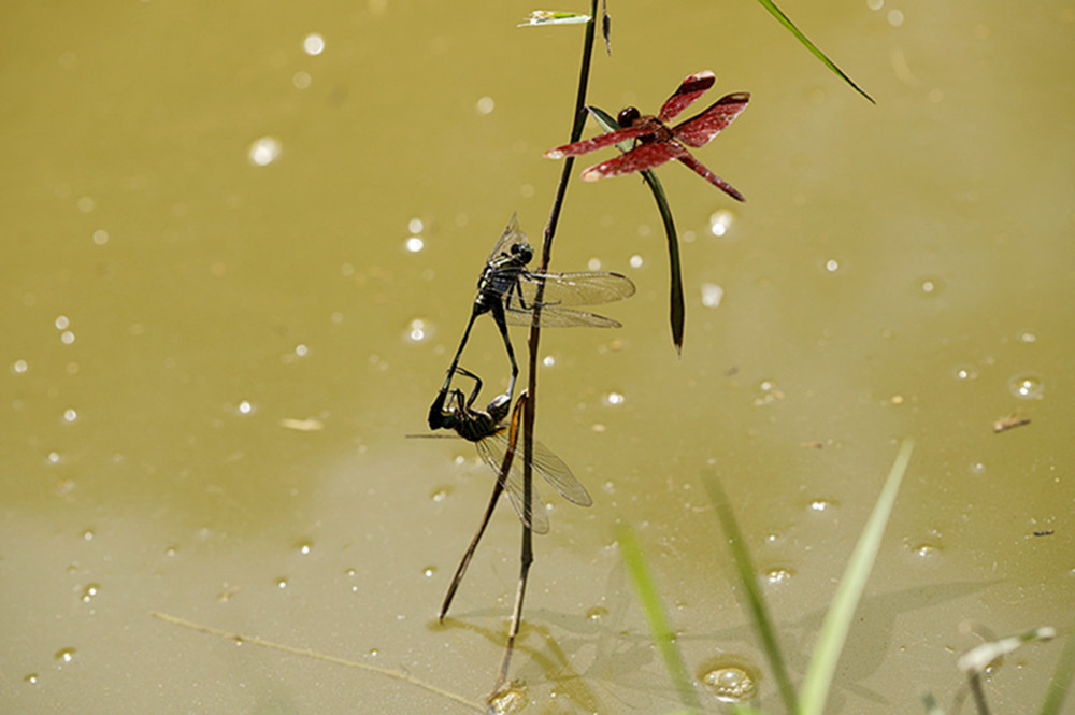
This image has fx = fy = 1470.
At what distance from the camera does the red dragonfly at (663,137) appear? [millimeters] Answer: approx. 361 mm
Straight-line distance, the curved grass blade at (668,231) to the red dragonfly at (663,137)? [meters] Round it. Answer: approx. 0.02 m
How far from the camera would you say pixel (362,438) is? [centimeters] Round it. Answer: approx. 53 cm
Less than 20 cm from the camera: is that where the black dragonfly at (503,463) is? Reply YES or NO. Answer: NO
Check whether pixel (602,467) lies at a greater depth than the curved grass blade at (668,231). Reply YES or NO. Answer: YES
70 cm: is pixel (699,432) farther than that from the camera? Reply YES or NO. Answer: NO
